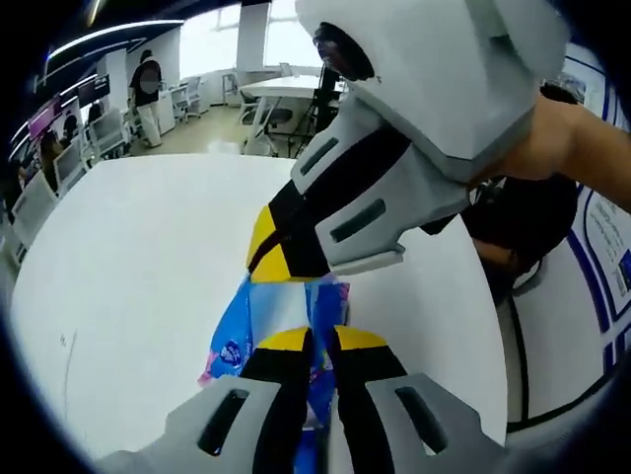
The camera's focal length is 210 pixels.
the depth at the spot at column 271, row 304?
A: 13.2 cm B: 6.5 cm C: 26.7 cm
A
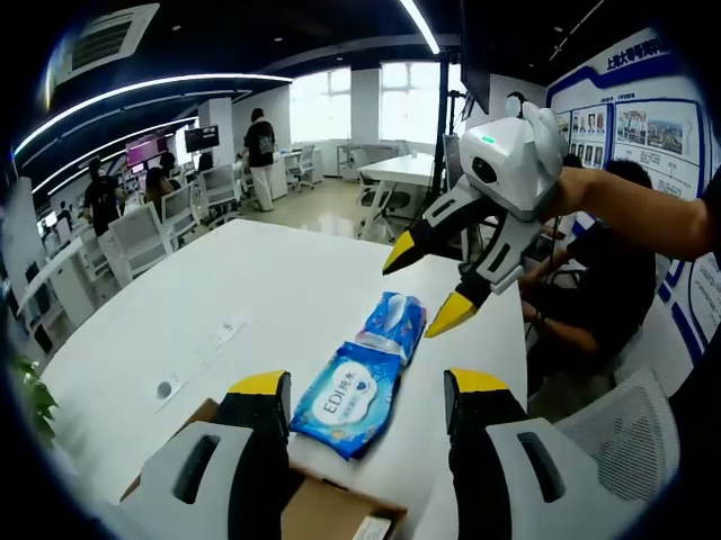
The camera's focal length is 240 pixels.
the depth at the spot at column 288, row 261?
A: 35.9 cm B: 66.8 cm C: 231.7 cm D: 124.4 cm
B
